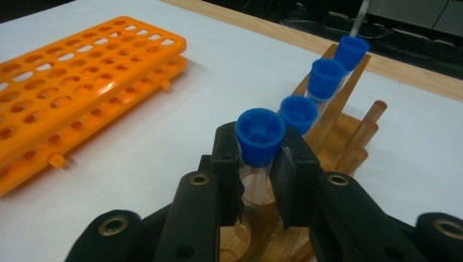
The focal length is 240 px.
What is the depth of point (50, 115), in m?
0.197
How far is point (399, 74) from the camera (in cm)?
37.0
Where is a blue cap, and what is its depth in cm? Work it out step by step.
Pixel: (261, 128)
Endpoints: (260, 108), (260, 166)
Size in the image = 166 - 108 = 58 px
True size ≈ 2.2 cm
Depth = focal length × true size / size in the image = 240 × 2.2 / 58 = 9.1 cm
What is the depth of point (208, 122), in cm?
26.4
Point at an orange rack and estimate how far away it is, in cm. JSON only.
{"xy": [72, 84], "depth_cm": 22.8}
